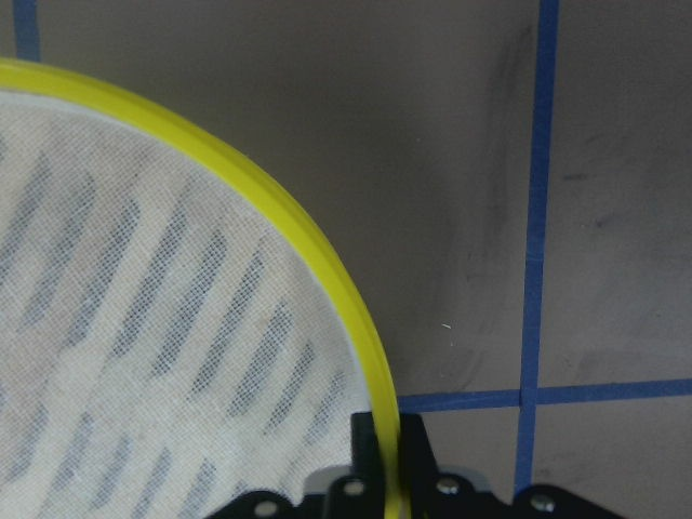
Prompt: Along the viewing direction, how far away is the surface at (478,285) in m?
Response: 0.261 m

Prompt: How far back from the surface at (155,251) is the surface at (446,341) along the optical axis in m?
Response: 0.105 m

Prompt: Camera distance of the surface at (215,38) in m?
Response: 0.228 m

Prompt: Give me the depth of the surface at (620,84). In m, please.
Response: 0.254 m

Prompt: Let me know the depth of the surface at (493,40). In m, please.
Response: 0.243 m

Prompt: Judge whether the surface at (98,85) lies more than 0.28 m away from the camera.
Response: No

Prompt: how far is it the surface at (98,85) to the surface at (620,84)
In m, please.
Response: 0.241 m

